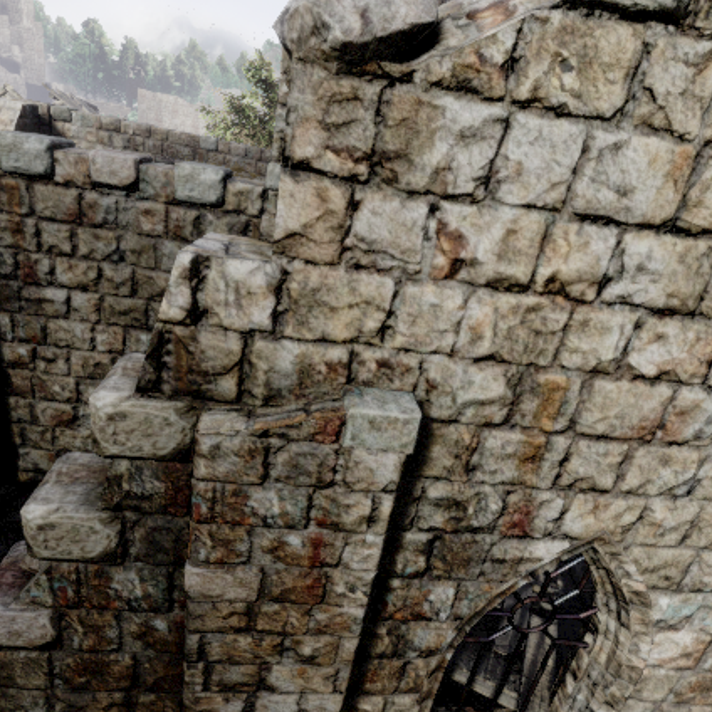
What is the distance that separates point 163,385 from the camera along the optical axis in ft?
10.9

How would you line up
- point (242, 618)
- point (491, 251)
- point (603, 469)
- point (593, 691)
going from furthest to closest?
point (593, 691), point (603, 469), point (242, 618), point (491, 251)

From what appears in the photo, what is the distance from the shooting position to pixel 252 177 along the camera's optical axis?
69.2 feet

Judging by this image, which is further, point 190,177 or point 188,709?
point 190,177

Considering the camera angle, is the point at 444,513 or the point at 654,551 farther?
the point at 654,551

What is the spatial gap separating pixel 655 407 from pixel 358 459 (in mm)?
2155

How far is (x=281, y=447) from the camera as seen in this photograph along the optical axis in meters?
3.20

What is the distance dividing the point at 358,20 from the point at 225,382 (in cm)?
203

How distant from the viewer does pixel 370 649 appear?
174 inches

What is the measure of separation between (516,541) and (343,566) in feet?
4.77

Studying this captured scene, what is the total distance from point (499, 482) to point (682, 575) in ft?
6.73

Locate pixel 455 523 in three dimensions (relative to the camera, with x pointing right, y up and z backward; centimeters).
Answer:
(76, -128, -400)

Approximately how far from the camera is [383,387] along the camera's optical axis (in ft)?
11.4

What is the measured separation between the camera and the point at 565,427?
3772 millimetres

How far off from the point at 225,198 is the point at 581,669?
7232 millimetres

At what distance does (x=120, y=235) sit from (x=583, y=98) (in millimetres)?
6622

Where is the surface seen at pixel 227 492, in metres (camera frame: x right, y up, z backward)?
(-0.80, -0.86, -3.28)

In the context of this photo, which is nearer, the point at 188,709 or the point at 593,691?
the point at 188,709

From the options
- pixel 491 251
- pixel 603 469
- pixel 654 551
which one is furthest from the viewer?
pixel 654 551

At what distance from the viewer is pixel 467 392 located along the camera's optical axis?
141 inches

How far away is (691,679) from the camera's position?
4997 millimetres

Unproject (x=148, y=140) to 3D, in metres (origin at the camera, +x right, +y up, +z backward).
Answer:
(-7.59, 7.80, -20.34)

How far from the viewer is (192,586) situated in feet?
11.5
